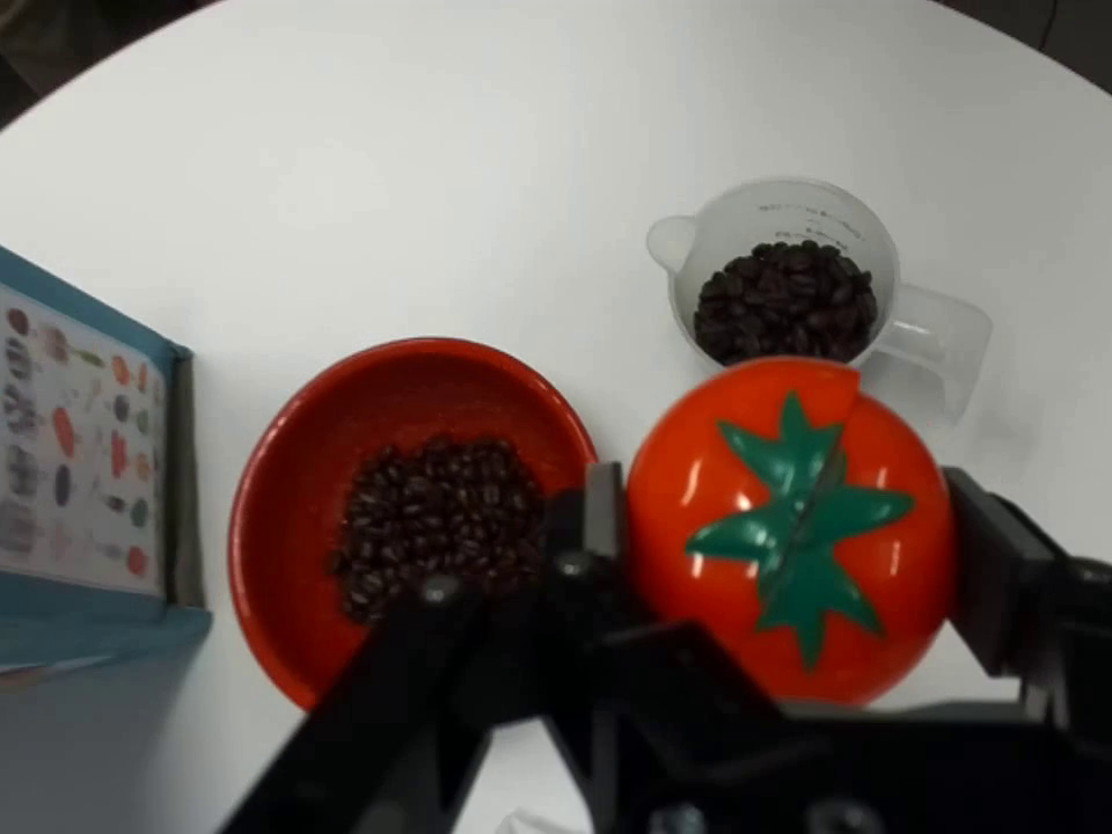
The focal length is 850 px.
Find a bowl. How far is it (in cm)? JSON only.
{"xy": [418, 389], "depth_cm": 38.9}
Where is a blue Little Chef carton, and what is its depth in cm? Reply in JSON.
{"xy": [33, 444], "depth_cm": 32.3}
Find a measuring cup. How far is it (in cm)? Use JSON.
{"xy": [933, 331], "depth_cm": 37.9}
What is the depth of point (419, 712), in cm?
9.3
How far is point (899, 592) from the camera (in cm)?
13.2
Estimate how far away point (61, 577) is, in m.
0.32
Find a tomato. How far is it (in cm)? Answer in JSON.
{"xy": [794, 548], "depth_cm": 13.0}
